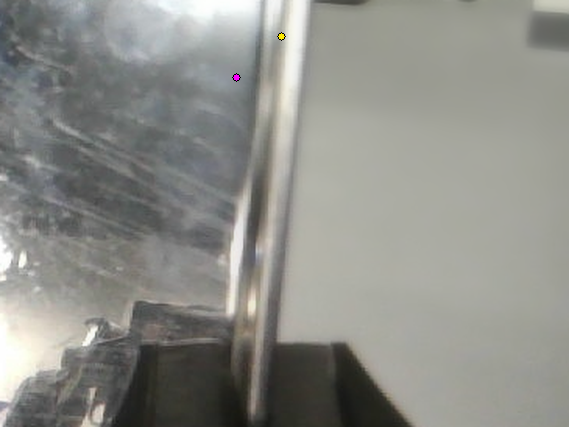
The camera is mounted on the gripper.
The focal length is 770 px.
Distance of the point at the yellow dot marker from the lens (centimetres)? 14.6 cm
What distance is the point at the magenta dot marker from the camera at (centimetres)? 16.3 cm
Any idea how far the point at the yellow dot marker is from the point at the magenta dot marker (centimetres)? 2.0 cm
